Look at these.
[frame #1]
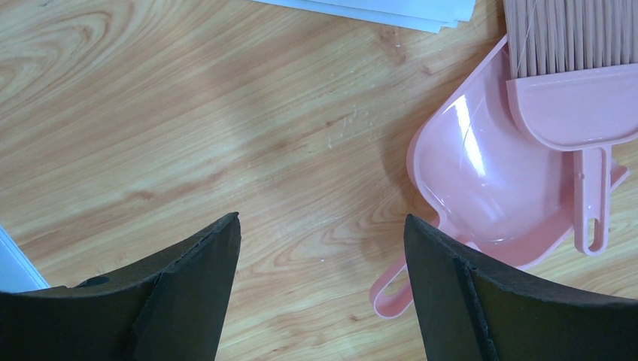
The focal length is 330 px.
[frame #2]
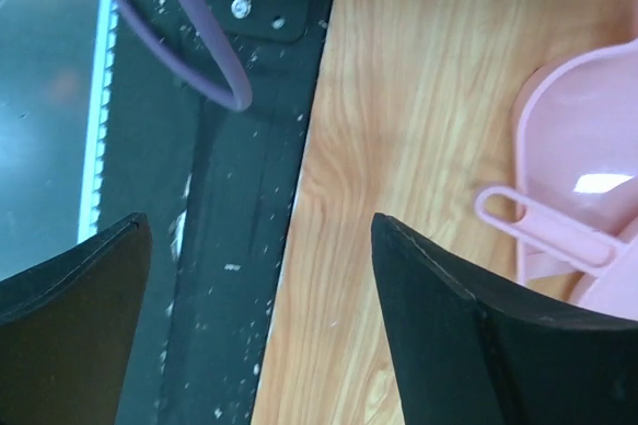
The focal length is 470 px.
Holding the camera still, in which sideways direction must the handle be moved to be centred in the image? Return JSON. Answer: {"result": "left"}
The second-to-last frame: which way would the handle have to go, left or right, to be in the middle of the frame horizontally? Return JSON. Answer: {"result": "left"}
